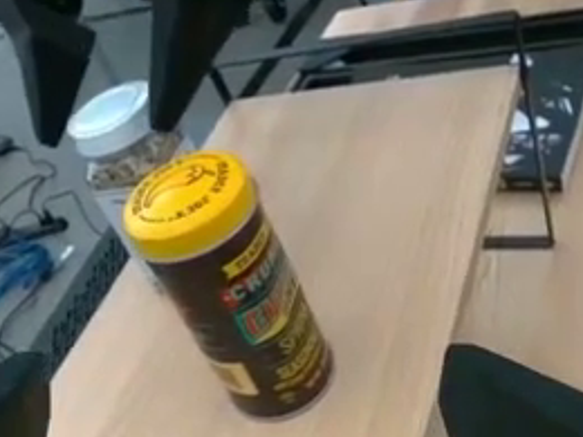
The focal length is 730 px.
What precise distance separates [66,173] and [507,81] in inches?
85.05

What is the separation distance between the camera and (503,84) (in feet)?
1.427

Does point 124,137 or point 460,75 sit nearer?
point 124,137

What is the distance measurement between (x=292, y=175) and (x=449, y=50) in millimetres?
387

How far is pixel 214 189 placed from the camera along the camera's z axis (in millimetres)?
250

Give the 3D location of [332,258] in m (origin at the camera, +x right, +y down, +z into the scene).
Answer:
(0.019, 0.021, 0.369)

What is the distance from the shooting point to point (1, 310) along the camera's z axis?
6.305 feet

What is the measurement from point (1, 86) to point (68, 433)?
3255 millimetres

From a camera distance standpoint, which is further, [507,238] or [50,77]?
[507,238]

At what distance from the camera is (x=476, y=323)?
49.9cm

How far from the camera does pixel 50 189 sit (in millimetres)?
2354

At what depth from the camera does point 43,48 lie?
34.3 cm

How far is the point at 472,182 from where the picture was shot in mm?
379

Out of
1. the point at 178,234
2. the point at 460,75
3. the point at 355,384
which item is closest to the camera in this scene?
the point at 178,234

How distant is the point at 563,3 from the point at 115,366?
60.6cm

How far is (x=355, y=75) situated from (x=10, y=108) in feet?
8.514

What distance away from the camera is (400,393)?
0.295 meters

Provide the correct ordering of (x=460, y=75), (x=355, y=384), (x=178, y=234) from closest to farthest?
(x=178, y=234) → (x=355, y=384) → (x=460, y=75)

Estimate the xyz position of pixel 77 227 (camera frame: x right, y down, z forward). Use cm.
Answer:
(-64.3, 2.7, 211.5)

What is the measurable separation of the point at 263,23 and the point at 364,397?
262.0cm

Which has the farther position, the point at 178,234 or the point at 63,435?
the point at 63,435

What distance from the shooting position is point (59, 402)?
1.147ft

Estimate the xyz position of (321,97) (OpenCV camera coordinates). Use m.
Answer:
(0.018, -0.079, 0.491)
